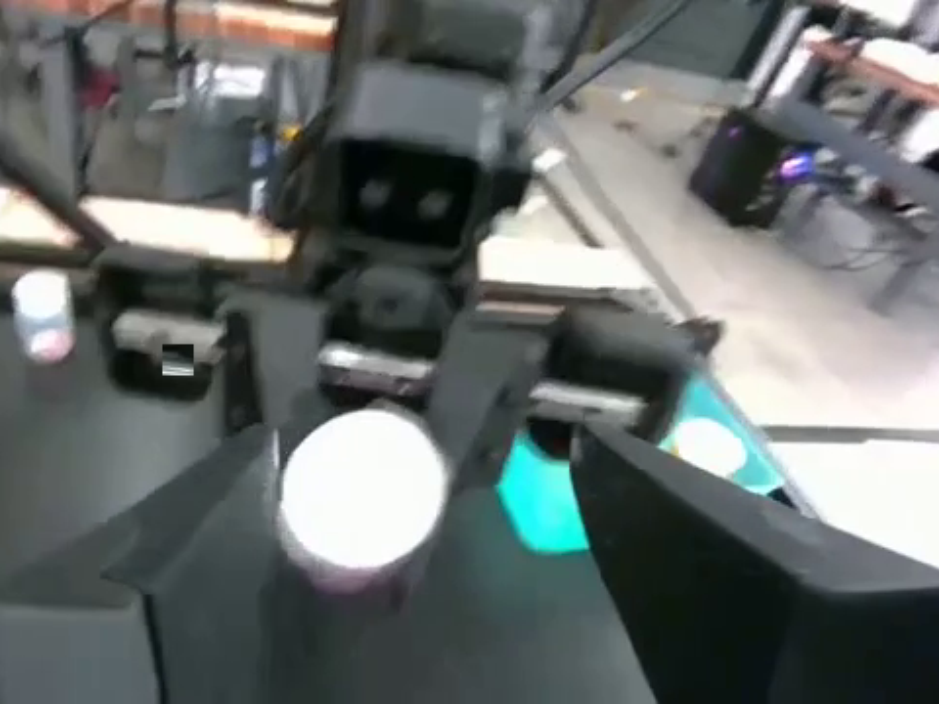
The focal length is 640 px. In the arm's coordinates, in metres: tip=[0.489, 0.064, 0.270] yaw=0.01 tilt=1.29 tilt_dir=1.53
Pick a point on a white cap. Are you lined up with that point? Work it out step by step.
White cap: pixel (709, 446)
Spot straight below the gripper: below the image
Gap right in the image ≈ 0.263 m
Gap up in the image ≈ 0.240 m
Image right, in the arm's axes = (cos(yaw), sin(yaw)) = (cos(0.01), sin(0.01)) = (1.000, 0.010)
Image up, in the arm's axes = (-sin(yaw), cos(yaw)) = (-0.010, 1.000)
Move = gap right · image right + gap up · image up = 0.263 · (1.000, 0.010) + 0.240 · (-0.010, 1.000) = (0.261, 0.243) m
Goal = tip + move = (0.489, 0.064) + (0.261, 0.243) = (0.750, 0.307) m
Length of the move = √(0.261² + 0.243²) = 0.357 m
Lined up (within 0.02 m)? 0.357 ≥ 0.02, so no
